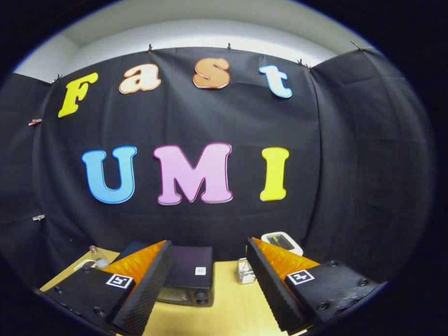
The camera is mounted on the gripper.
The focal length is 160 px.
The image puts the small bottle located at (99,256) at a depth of 37 cm.
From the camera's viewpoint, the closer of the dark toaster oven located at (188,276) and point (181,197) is the dark toaster oven located at (188,276).
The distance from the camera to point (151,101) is 71 cm.
